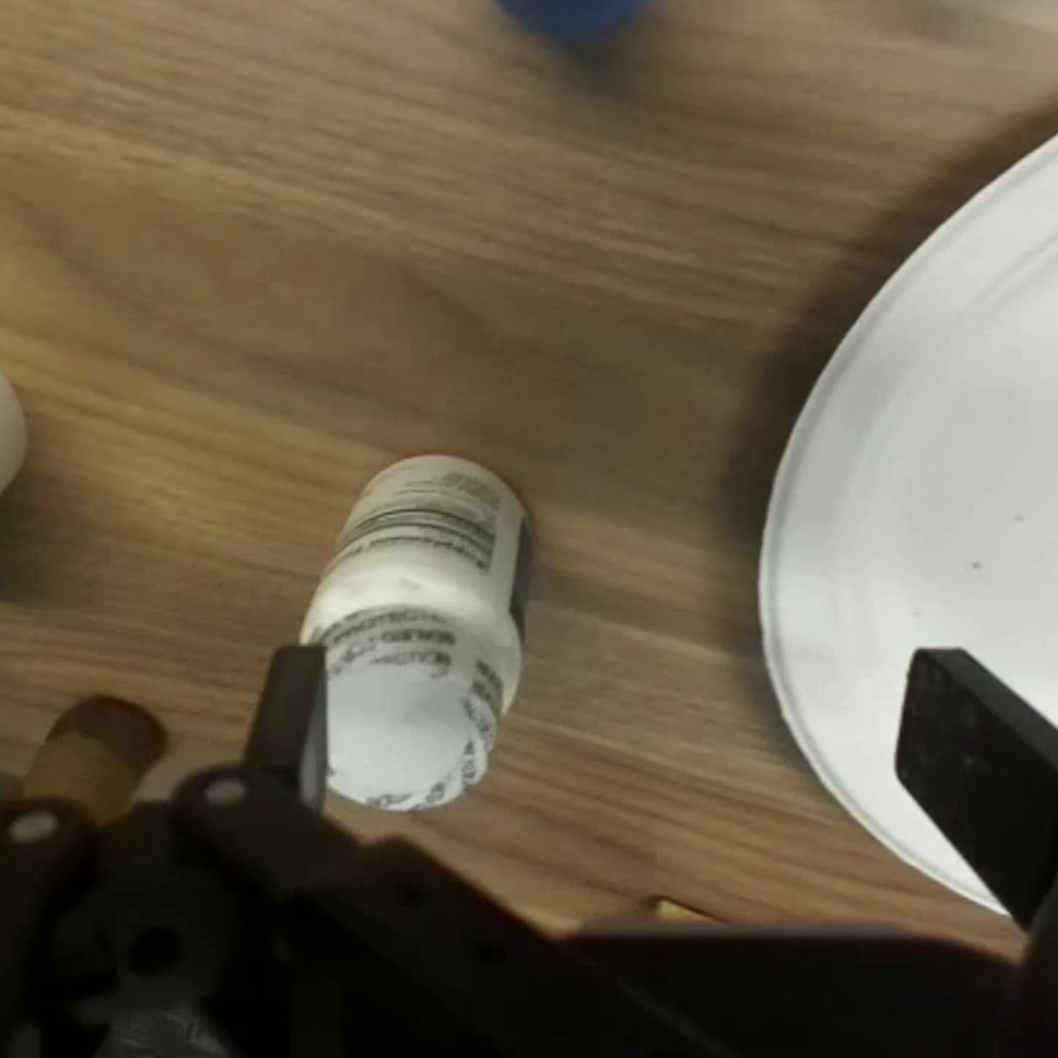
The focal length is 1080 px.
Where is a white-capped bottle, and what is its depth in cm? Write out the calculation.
Location: (419, 600)
Endpoints: (305, 621), (522, 642)
Size in pixels = √((522 − 305)² + (642 − 621)²) = 218 px
Real size ≈ 4.3 cm
Depth = focal length × real size / size in pixels = 1080 × 4.3 / 218 = 21.3 cm
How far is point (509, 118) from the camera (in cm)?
22.9
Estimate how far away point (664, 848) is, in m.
0.312
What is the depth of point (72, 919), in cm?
10.0
